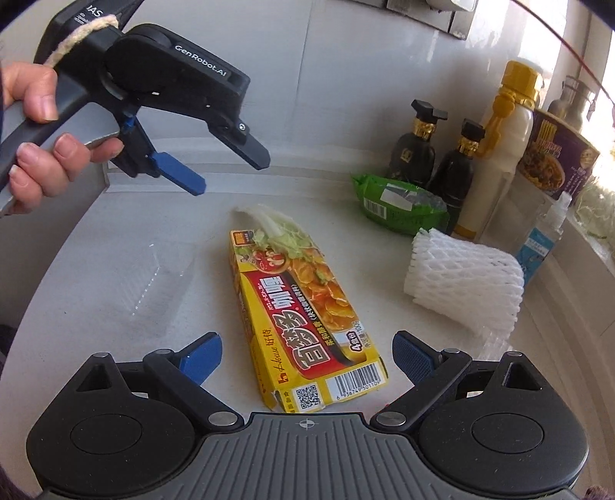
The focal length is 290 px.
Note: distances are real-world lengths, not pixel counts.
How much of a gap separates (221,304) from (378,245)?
0.178 m

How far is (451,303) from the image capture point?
22.0 cm

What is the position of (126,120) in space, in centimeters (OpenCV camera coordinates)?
(-11.9, -9.5, 14.1)

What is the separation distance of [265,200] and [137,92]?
218 millimetres

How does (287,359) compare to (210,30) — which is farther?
(210,30)

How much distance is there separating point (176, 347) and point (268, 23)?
324 millimetres

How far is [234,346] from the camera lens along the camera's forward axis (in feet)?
0.647

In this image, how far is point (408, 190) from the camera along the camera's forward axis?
28.8 cm

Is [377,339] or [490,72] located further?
[490,72]

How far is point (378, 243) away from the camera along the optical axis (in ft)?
1.018

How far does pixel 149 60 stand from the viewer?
0.325 feet

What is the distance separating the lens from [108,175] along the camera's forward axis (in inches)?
12.06

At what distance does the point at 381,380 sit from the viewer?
168mm

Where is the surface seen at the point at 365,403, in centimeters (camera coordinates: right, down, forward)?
(3.9, 9.4, 18.0)

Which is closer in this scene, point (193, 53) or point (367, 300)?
point (193, 53)

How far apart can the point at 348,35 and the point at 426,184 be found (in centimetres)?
19.4

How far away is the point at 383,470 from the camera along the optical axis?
0.137ft

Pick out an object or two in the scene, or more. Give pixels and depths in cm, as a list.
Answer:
- curry box [296,319]: 19.2 cm
